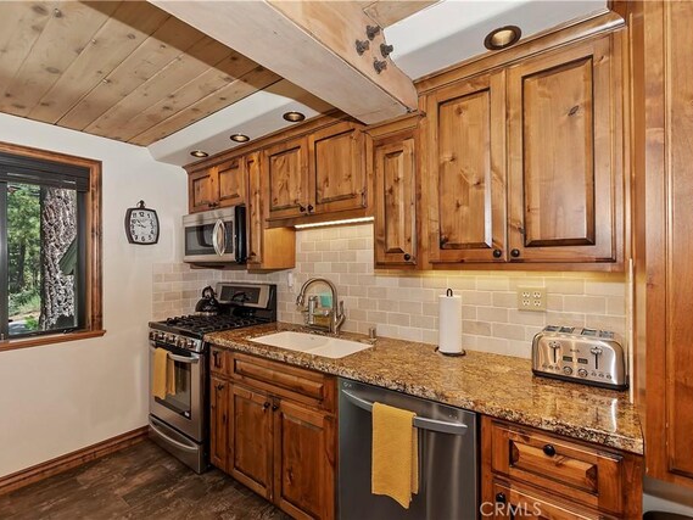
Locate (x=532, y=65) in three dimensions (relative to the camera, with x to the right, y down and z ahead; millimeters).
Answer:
(748, -783, 1398)

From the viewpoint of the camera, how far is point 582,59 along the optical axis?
1302 mm

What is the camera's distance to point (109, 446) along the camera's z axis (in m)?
2.70

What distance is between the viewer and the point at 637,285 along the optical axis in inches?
41.9

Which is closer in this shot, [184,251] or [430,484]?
[430,484]

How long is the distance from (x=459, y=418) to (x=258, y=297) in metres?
2.03

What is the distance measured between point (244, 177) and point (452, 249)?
67.8 inches

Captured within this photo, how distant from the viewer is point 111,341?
2.74 meters

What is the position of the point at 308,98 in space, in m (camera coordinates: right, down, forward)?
(-0.21, -0.89, 1.92)

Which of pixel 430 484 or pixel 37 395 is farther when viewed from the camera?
pixel 37 395

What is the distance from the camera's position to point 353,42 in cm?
133

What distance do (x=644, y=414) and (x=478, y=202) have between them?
933 mm

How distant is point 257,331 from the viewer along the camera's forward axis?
249cm

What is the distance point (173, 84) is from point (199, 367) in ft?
5.70

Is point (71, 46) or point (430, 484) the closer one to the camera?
point (430, 484)

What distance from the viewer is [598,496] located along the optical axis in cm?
102

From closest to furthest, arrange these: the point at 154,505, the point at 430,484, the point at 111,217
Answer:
1. the point at 430,484
2. the point at 154,505
3. the point at 111,217

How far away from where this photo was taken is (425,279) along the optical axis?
81.3 inches

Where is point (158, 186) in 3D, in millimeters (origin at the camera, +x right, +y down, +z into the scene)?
(-1618, -631, 3043)

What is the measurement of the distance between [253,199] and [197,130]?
611mm

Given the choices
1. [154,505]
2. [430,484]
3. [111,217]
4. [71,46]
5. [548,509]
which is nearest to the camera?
[548,509]

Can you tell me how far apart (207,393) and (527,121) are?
2.43 metres

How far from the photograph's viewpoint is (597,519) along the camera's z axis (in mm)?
1022
